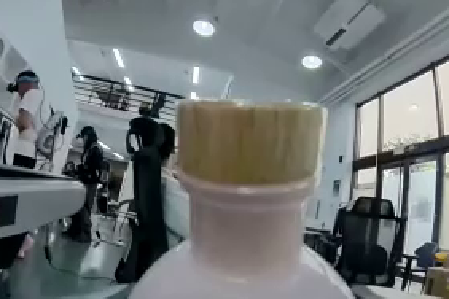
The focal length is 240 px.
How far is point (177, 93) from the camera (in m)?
6.915
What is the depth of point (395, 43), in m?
4.314
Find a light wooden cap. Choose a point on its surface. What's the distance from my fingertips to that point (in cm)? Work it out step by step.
Where the fingertips would meet: at (225, 278), depth ≈ 10.7 cm
Light wooden cap: at (228, 140), depth ≈ 6.3 cm
Ahead = object depth - fingertip depth = 6.3 - 10.7 = -4.4 cm
Right of the fingertips ≈ 0.4 cm
Down from the fingertips ≈ -6.0 cm
Total distance = √(ahead² + right² + down²) = √((-4.4)² + 0.4² + (-6.0)²) = 7.5 cm
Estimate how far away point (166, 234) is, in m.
0.962
